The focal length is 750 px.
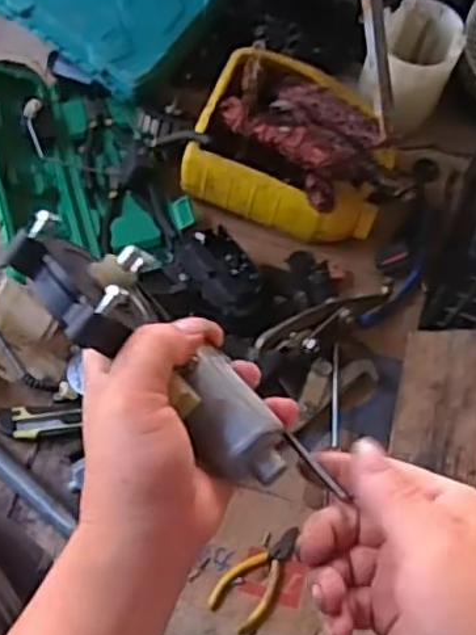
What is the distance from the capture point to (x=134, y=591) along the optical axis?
0.31m

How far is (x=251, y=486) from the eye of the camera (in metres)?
0.78

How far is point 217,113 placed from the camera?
0.85 metres

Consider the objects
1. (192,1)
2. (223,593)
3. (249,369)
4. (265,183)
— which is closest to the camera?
(249,369)

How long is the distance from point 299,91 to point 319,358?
0.30 m

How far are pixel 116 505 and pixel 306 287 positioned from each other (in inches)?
23.13

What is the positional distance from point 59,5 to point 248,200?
319mm

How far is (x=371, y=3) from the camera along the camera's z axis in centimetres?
72.3

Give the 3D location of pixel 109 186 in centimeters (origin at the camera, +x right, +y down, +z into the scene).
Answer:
(-15.3, -15.3, 89.3)

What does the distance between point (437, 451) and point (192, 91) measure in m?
0.54

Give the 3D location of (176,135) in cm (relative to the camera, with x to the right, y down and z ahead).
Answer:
(-7.0, -20.0, 85.0)

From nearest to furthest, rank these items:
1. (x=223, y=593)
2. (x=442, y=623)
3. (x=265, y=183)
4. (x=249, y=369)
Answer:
1. (x=442, y=623)
2. (x=249, y=369)
3. (x=223, y=593)
4. (x=265, y=183)

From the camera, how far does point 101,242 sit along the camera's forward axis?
86.1 cm

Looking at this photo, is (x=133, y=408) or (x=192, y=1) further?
(x=192, y=1)

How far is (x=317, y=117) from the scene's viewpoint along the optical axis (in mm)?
838

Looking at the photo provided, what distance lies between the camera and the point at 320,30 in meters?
0.99

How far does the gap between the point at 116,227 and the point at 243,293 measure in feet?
0.61

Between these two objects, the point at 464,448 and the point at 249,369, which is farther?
the point at 464,448

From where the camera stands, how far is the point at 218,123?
33.68 inches

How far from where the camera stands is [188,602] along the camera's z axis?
0.73 metres

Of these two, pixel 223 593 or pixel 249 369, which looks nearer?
pixel 249 369

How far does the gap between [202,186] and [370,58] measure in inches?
8.59

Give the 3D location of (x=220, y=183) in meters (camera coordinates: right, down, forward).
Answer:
(-0.020, -0.146, 0.838)
